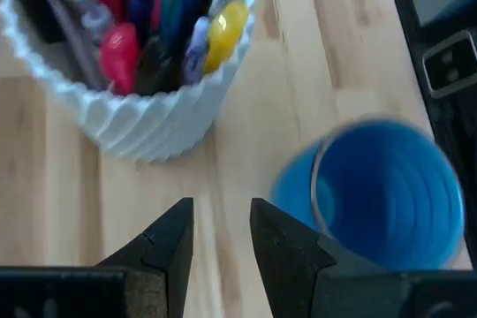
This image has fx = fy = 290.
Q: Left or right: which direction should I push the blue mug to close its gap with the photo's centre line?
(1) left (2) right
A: (1) left
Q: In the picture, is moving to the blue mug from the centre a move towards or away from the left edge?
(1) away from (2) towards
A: (1) away from
